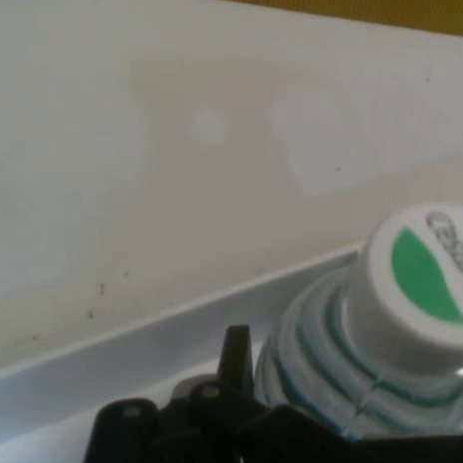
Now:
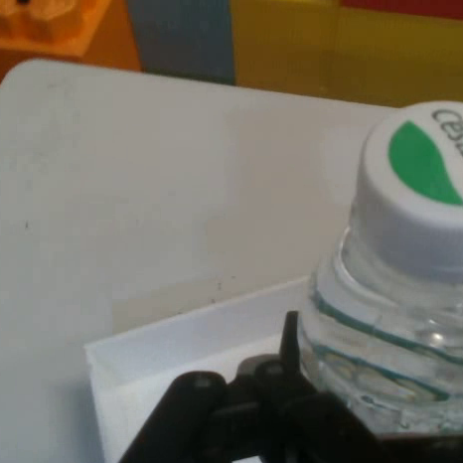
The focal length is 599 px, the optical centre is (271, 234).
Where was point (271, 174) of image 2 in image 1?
[185, 106]
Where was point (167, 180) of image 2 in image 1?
[20, 112]
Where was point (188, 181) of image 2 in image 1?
[54, 114]
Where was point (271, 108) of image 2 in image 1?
[183, 11]
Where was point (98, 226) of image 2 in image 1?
out of view
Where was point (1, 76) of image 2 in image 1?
out of view
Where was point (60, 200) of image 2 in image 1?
out of view
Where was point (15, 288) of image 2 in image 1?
out of view
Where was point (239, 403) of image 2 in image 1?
on the gripper
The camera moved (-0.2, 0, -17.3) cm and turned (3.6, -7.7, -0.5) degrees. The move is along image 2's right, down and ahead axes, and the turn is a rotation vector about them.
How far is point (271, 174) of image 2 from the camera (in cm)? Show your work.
Match in image 1: (185, 106)
Lens distortion: small
With the camera's turn undone = (185, 106) rotated by (-3.6, 7.7, 0.5) degrees = (268, 146)
Shift in y = 146 - 174 = -28 px
Pixels from centre = 146 - 234 = -88 px
Depth = (focal length × move down - pixels from centre × move ahead) / shift = (599 × 0 - (-88) × (-17.3)) / (-28) = (0 - 1522.4) / (-28) = -1522.4 / (-28) = 54.4 cm
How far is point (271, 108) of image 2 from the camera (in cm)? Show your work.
Match in image 1: (183, 11)
Lens distortion: small
With the camera's turn undone = (183, 11) rotated by (-3.6, 7.7, 0.5) degrees = (267, 55)
Shift in y = 55 - 108 = -53 px
Pixels from centre = 55 - 234 = -179 px
Depth = (focal length × move down - pixels from centre × move ahead) / shift = (599 × 0 - (-179) × (-17.3)) / (-53) = (0 - 3096.7) / (-53) = -3096.7 / (-53) = 58.4 cm
